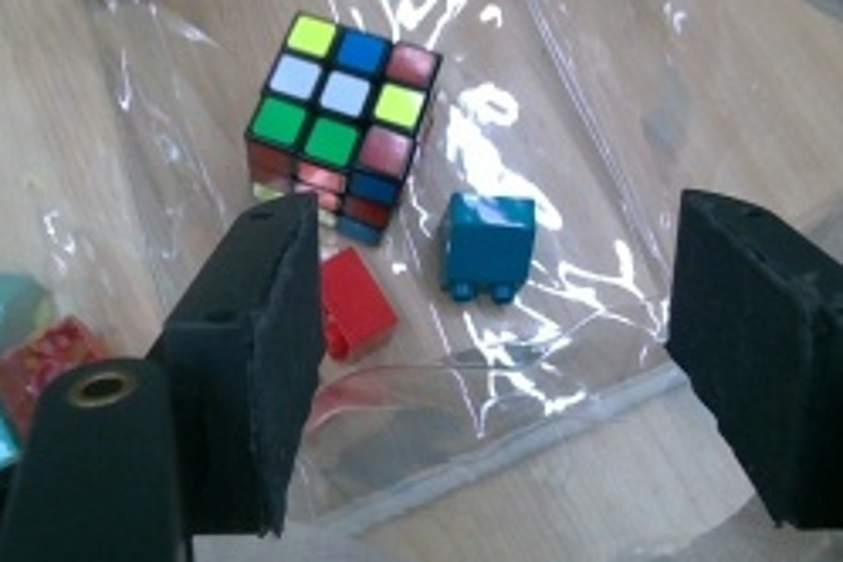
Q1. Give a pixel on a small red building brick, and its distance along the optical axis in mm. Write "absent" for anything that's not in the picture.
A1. (357, 296), 255 millimetres

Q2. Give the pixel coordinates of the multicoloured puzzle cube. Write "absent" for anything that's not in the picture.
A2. (343, 120)

